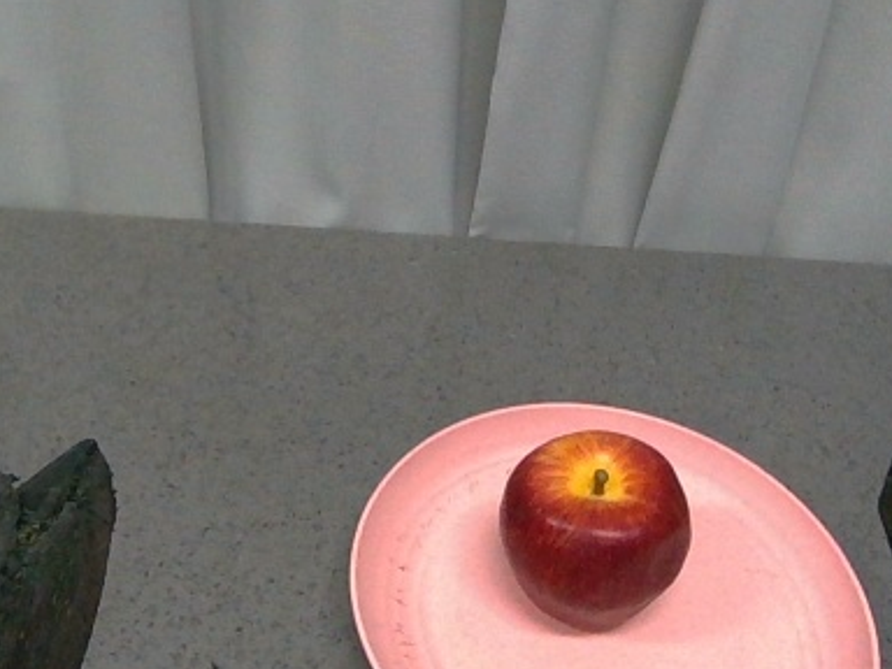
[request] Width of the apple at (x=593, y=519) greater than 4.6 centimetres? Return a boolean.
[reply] true
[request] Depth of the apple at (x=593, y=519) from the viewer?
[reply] About 373 millimetres from the camera.
